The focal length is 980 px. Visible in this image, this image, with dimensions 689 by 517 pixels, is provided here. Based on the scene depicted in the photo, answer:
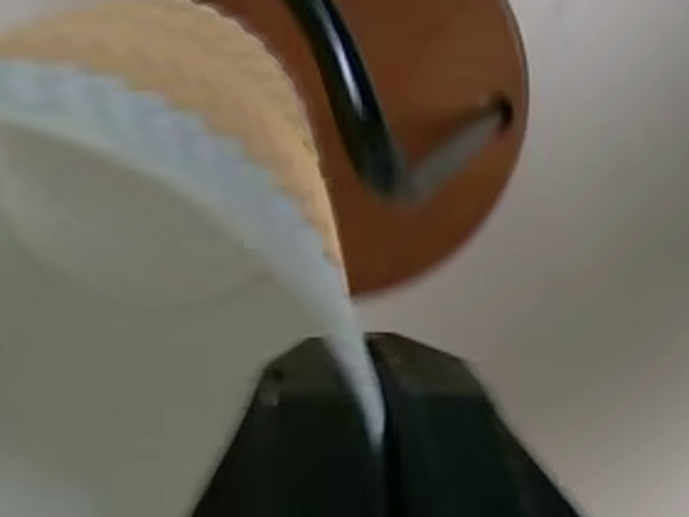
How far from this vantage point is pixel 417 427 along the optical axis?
72 millimetres

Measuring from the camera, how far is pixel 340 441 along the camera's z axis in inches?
2.80

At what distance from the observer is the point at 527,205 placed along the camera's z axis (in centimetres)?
26.5

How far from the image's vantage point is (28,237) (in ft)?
0.499

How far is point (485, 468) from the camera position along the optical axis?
2.72 inches

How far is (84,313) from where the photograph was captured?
0.513 feet

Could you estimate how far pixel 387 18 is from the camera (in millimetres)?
250

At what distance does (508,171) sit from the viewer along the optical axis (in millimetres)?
259

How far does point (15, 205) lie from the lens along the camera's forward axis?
0.148 meters

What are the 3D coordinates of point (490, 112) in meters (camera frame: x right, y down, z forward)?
(0.036, -0.037, 0.252)
